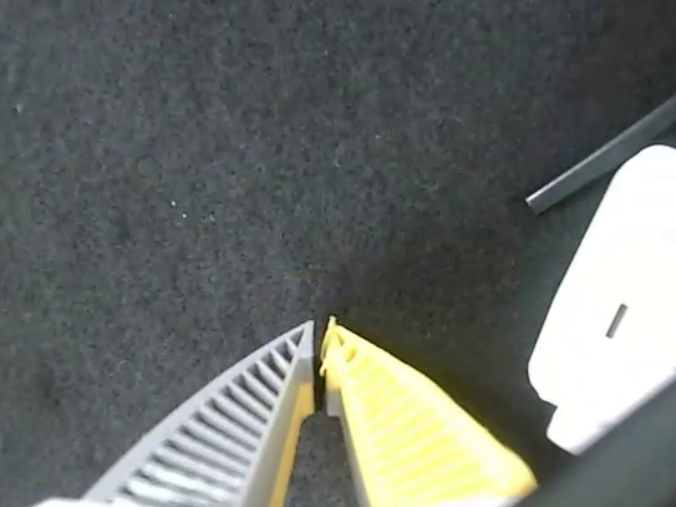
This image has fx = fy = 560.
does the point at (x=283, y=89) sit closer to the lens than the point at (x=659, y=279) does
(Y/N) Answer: N.
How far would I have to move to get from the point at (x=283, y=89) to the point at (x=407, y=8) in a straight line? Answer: The vector from the point at (x=283, y=89) to the point at (x=407, y=8) has a length of 1.3 inches.
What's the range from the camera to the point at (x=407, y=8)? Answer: The camera sees the point at (x=407, y=8) at a depth of 5.0 inches.
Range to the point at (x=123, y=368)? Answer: The range from the camera to the point at (x=123, y=368) is 5.6 inches.
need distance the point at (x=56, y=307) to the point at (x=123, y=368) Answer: The distance separating the point at (x=56, y=307) and the point at (x=123, y=368) is roughly 1.0 inches.
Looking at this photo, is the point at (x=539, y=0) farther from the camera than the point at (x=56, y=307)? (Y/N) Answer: N.
